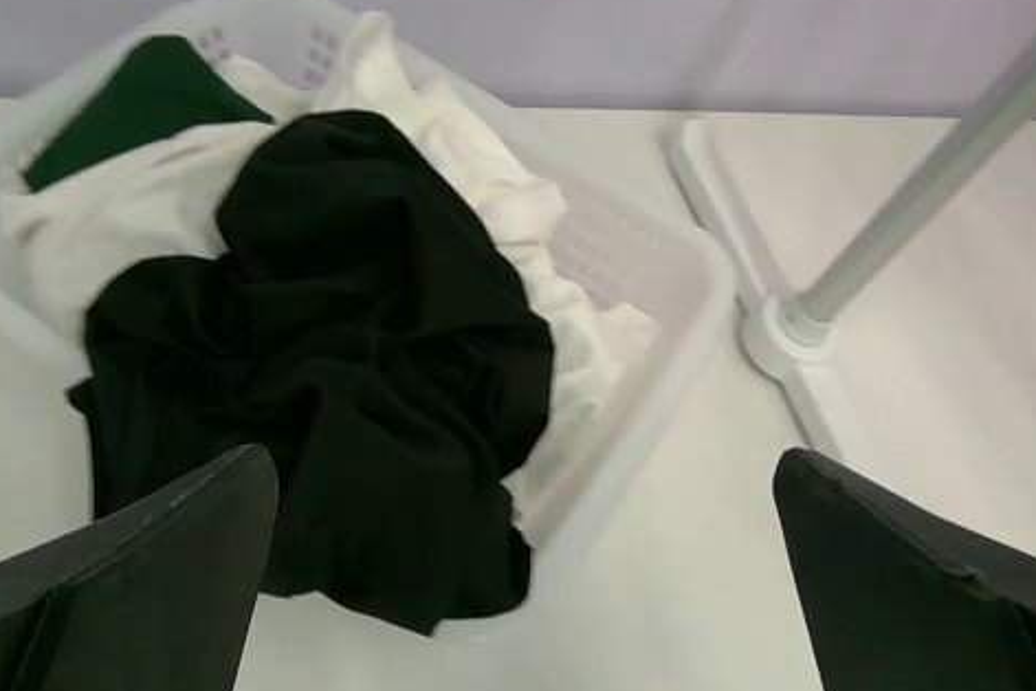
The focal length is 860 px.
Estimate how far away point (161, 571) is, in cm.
10.3
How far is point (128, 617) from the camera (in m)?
0.095
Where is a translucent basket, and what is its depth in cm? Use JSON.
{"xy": [619, 245], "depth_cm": 48.9}
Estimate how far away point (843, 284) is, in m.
0.507
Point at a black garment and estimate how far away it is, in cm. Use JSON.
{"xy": [359, 337], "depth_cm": 35.7}
